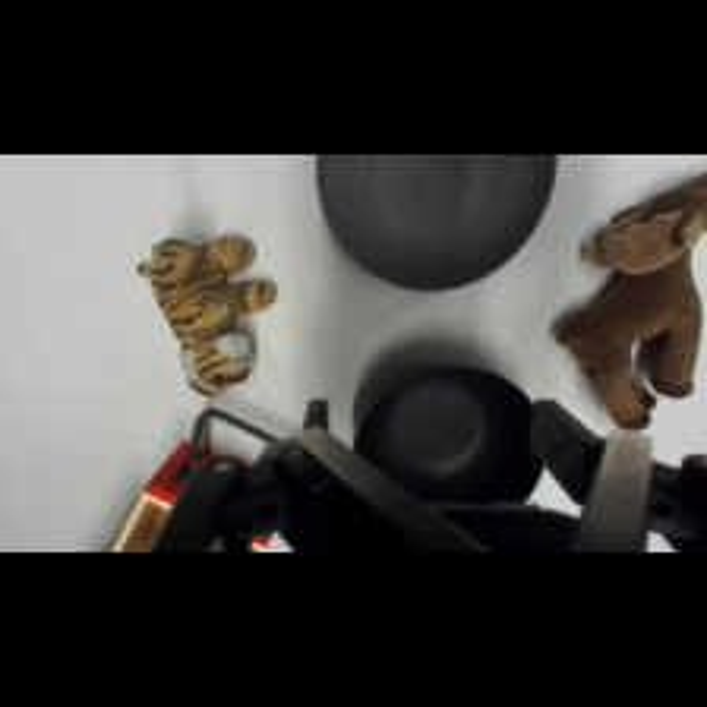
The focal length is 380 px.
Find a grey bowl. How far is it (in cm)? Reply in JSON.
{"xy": [437, 213], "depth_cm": 34.1}
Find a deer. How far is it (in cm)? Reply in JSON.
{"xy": [648, 301], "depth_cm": 31.6}
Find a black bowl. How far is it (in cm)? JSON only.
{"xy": [446, 433], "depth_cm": 39.5}
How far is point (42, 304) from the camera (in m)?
0.367
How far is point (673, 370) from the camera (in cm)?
33.3
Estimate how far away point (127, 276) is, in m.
0.360
